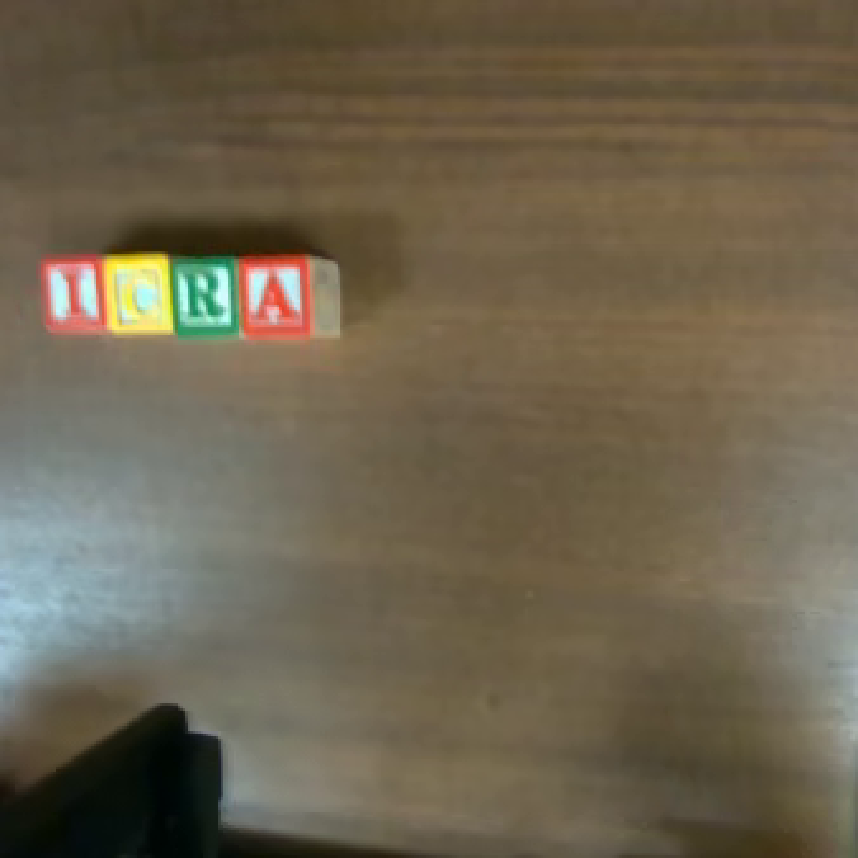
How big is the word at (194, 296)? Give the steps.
Physical size ≈ 12.5 cm
Endpoints: (43, 294), (338, 299)
Size in pixels = √((338 - 43)² + (299 - 294)²) = 295 px
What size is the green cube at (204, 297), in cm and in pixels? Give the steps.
Physical size ≈ 3.0 cm
Endpoints: (203, 261), (207, 337)
Size in pixels = √((207 - 203)² + (337 - 261)²) = 76 px
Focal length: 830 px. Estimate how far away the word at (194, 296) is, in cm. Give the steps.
Depth = focal length × physical size / size in pixels = 830 × 12.5 / 295 = 35.2 cm
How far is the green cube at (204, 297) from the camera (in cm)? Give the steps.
Depth = focal length × physical size / size in pixels = 830 × 3.0 / 76 = 32.8 cm
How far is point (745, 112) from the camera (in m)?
0.305
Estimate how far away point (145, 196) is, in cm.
35.9
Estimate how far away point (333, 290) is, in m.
0.340
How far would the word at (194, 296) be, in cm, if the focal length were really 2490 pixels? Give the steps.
Depth = focal length × physical size / size in pixels = 2490 × 12.5 / 295 = 105.5 cm
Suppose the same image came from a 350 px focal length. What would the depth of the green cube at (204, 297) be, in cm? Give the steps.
Depth = focal length × physical size / size in pixels = 350 × 3.0 / 76 = 13.8 cm
